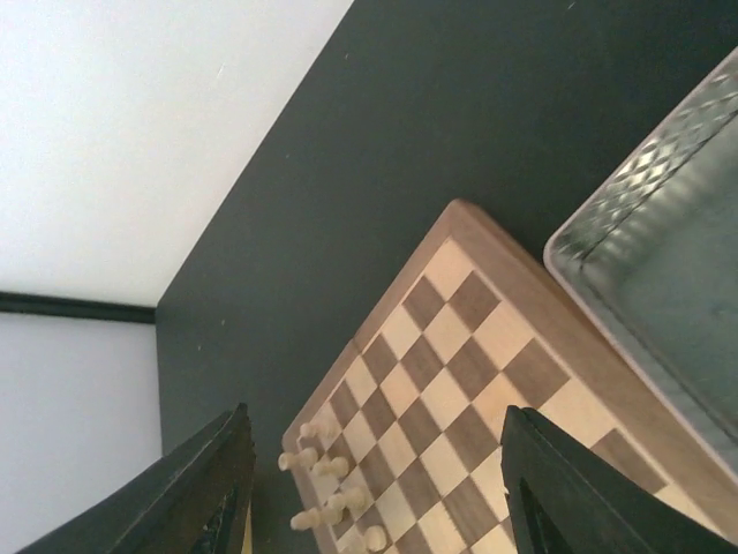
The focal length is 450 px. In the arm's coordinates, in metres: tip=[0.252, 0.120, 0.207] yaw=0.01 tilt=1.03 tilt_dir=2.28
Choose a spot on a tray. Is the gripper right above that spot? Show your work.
Tray: at (644, 256)
Spot straight below the gripper: (652, 413)
Error right in the image ≈ 0.003 m
Error up in the image ≈ 0.080 m
Image right, in the arm's axes = (cos(yaw), sin(yaw)) = (cos(0.01), sin(0.01)) = (1.000, 0.010)
Image up, in the arm's axes = (-sin(yaw), cos(yaw)) = (-0.010, 1.000)
Move = error right × image right + error up × image up = 0.003 × (1.000, 0.010) + 0.080 × (-0.010, 1.000) = (0.002, 0.080) m
Target = tip + move = (0.252, 0.120) + (0.002, 0.080) = (0.254, 0.200) m
Length of the move = √(0.002² + 0.080²) = 0.080 m
Lined up (within 0.02 m)? 0.080 ≥ 0.02, so no
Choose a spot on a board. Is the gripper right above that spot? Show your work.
Board: at (450, 351)
Spot straight below the gripper: (652, 413)
Error right in the image ≈ -0.116 m
Error up in the image ≈ 0.038 m
Image right, in the arm's axes = (cos(yaw), sin(yaw)) = (cos(0.01), sin(0.01)) = (1.000, 0.010)
Image up, in the arm's axes = (-sin(yaw), cos(yaw)) = (-0.010, 1.000)
Move = error right × image right + error up × image up = -0.116 × (1.000, 0.010) + 0.038 × (-0.010, 1.000) = (-0.116, 0.037) m
Target = tip + move = (0.252, 0.120) + (-0.116, 0.037) = (0.136, 0.157) m
Length of the move = √((-0.116)² + 0.037²) = 0.122 m
Lined up (within 0.02 m)? 0.122 ≥ 0.02, so no
